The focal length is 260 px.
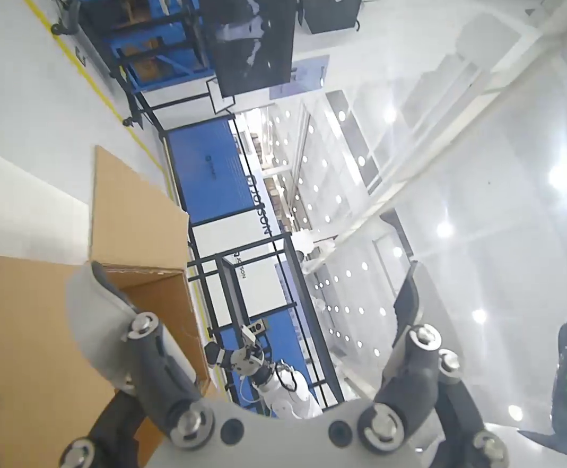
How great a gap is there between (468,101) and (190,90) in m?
4.177

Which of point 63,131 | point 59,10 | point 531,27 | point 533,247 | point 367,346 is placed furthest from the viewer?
point 367,346

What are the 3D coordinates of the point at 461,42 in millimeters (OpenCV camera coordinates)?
(2592, -2795, 3625)

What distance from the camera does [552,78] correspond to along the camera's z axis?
11.818 feet

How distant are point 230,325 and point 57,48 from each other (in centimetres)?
289.2

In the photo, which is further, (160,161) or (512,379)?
(512,379)

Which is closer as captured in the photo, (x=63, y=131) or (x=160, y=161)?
(x=63, y=131)

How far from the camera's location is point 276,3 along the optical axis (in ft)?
7.133

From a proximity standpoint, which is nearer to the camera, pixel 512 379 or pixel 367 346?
pixel 512 379

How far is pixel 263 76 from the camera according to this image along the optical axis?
9.118ft

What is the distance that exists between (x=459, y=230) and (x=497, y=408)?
3.304 m

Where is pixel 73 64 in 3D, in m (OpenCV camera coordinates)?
(-1.483, -1.203, 1.763)

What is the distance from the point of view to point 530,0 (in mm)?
3141

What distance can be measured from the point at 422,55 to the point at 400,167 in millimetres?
1869

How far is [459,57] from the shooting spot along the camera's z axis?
157.06 inches

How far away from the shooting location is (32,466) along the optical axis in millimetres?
107

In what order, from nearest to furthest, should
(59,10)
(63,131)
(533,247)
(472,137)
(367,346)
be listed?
(63,131)
(59,10)
(533,247)
(472,137)
(367,346)

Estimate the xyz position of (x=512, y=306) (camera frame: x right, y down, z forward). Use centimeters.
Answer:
(391.0, 121.8, 402.6)

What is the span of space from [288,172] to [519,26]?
4.583 m

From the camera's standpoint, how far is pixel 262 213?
10.763 ft

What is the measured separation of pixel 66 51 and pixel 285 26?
176.9 centimetres

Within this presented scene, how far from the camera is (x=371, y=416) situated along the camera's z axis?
55 millimetres

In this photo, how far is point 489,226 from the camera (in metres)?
4.269
